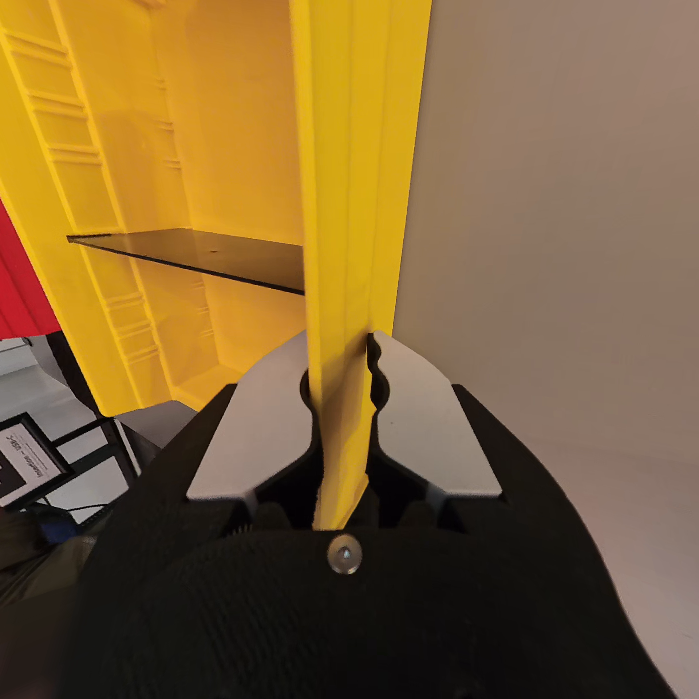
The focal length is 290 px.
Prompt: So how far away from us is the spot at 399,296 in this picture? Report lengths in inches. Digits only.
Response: 6.9

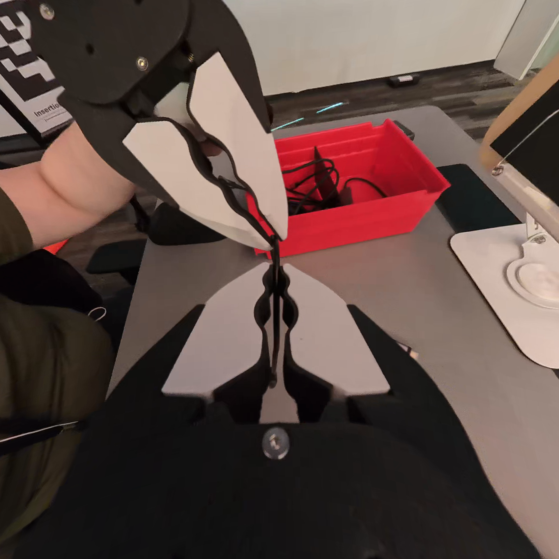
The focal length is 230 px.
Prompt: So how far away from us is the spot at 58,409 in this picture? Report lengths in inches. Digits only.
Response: 13.5

